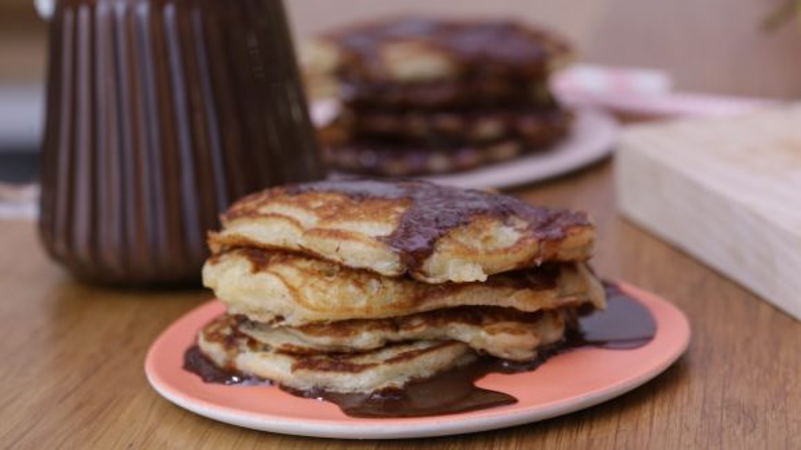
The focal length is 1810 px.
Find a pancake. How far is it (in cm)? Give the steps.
Location: (377, 293)
Edges: (203, 282), (604, 296)
Apparent size = √((604 − 203)² + (296 − 282)²) = 401 px
True size ≈ 13.7 cm
Depth = focal length × true size ÷ apparent size = 1810 × 13.7 ÷ 401 = 61.8 cm
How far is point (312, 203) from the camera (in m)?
0.651
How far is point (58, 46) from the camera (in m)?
0.788
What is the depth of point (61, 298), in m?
0.803
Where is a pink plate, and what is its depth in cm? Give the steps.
Location: (327, 417)
Edges: (166, 396), (680, 355)
Apparent size = √((680 − 166)² + (396 − 355)²) = 516 px
True size ≈ 17.3 cm
Depth = focal length × true size ÷ apparent size = 1810 × 17.3 ÷ 516 = 60.7 cm
